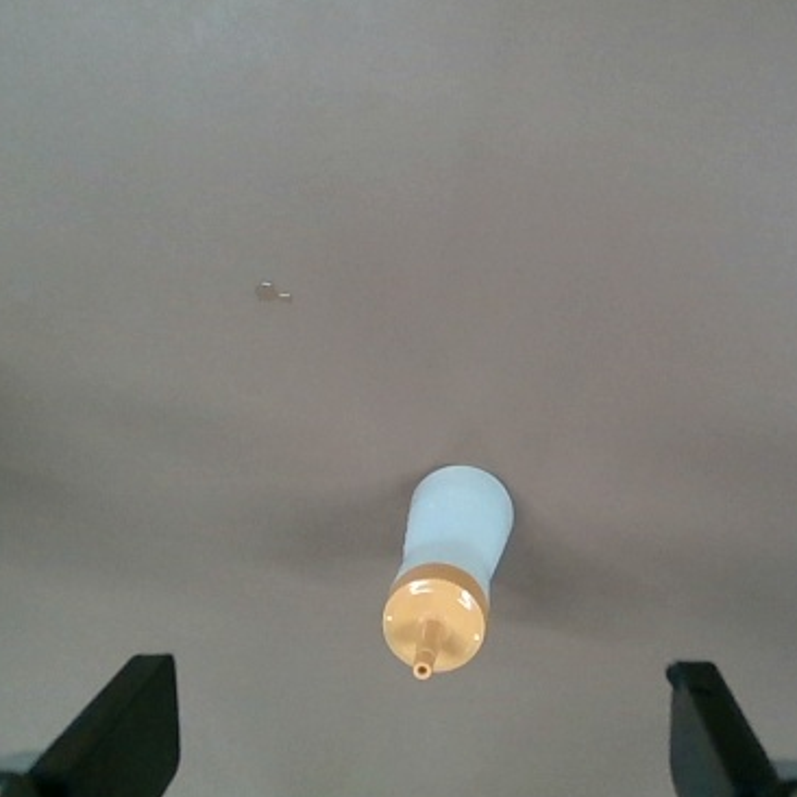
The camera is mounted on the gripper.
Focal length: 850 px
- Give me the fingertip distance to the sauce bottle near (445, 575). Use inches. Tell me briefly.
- Approximately 10.8 in.
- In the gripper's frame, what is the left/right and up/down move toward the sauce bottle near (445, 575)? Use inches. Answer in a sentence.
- You'd move 0.3 in left and 3.0 in down.
